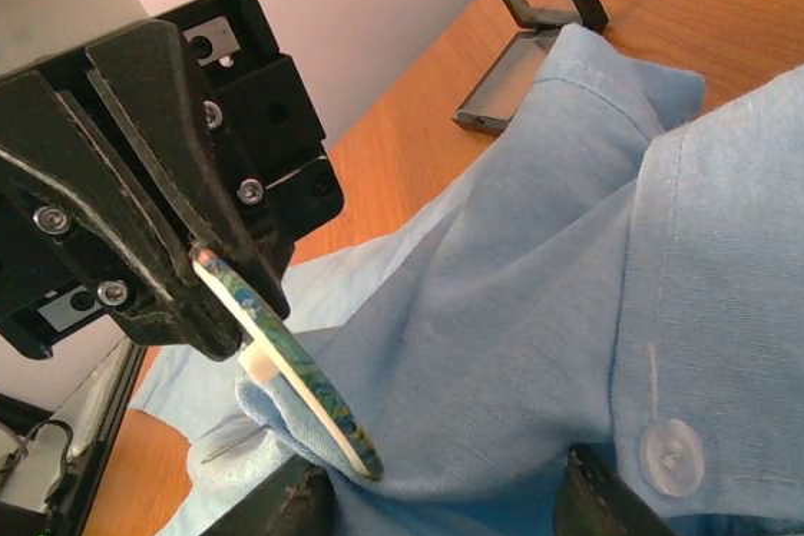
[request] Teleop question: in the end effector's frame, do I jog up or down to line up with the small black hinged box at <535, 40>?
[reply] To aim directly at the small black hinged box at <535, 40>, the end effector must shift, in its own frame, up.
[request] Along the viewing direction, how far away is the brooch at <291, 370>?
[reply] The depth of the brooch at <291, 370> is 71 mm.
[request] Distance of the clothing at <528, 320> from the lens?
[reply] Looking through the camera, the clothing at <528, 320> is about 96 mm away.
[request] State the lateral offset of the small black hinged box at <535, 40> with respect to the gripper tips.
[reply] The side offset from the fingertips to the small black hinged box at <535, 40> works out to 49 mm right.
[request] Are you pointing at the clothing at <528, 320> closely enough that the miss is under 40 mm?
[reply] yes
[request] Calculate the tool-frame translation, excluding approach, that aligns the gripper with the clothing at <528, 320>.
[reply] To line the gripper up with the clothing at <528, 320> in its own frame, it should move 13 mm right and 22 mm up.
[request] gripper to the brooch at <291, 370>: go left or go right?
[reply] To reach the brooch at <291, 370>, the hand has to go left.
